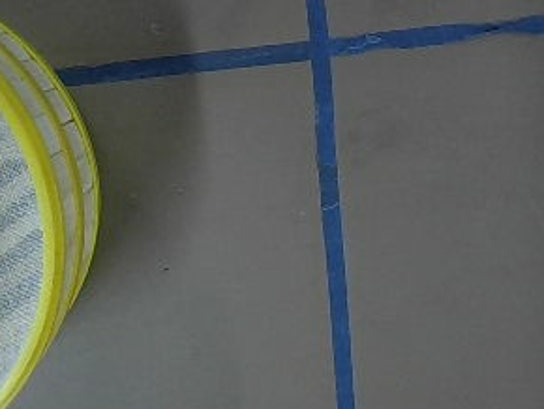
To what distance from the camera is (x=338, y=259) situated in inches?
18.94

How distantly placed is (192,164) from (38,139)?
0.133 meters

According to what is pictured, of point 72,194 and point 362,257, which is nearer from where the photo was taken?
point 72,194

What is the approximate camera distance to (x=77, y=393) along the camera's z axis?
486 millimetres

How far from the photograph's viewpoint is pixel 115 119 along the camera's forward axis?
18.19 inches

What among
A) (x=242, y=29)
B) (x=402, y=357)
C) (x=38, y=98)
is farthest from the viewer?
(x=402, y=357)

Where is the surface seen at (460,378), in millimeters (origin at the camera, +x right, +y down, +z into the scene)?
(106, 98, 496)

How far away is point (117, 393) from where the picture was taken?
48.8cm

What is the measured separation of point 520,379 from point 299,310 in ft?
0.433

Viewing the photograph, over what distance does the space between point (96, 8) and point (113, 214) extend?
0.109 meters

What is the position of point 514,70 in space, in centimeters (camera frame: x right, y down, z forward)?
(12.6, -7.0, 46.7)

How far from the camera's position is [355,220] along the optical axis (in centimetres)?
47.8

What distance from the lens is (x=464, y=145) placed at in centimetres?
47.3

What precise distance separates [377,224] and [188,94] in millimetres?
124

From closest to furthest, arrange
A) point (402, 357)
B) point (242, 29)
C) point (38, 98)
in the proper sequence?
1. point (38, 98)
2. point (242, 29)
3. point (402, 357)

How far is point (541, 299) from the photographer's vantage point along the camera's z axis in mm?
491

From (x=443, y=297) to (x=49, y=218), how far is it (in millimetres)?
238

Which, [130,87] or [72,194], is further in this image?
[130,87]

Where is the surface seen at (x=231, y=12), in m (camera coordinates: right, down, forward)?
(-0.021, -0.099, 0.456)

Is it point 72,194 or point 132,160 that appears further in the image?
point 132,160

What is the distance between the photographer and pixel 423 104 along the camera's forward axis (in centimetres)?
46.8

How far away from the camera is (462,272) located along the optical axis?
1.594 feet

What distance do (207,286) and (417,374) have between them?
12.9cm
